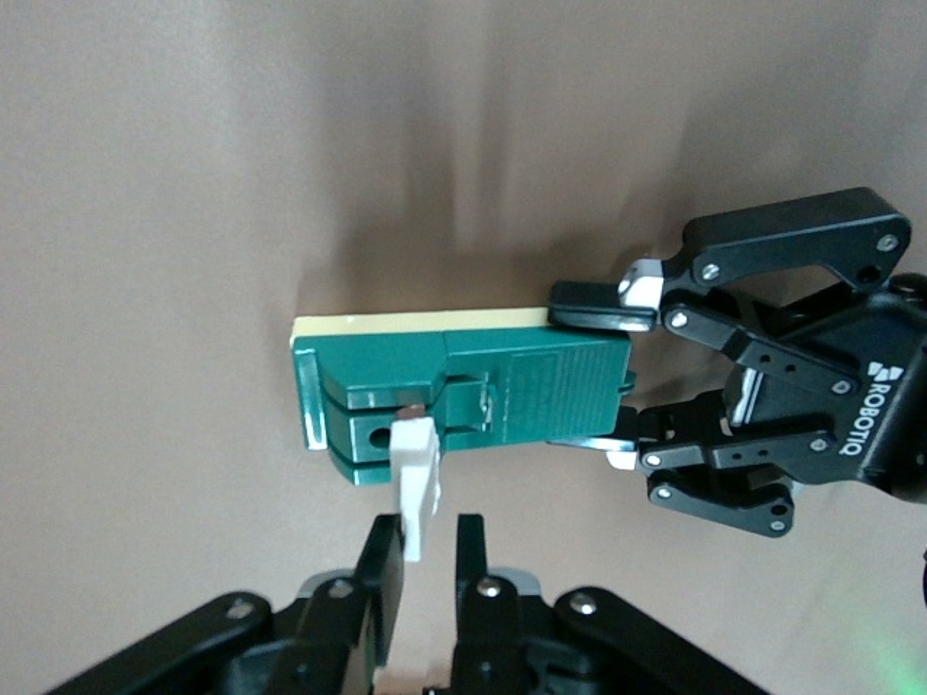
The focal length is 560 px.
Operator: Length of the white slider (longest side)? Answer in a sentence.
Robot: In the real world, the longest dimension of the white slider is about 4.1 centimeters.
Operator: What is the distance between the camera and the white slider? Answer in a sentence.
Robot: Measured from the camera, the white slider is 16.2 centimeters away.
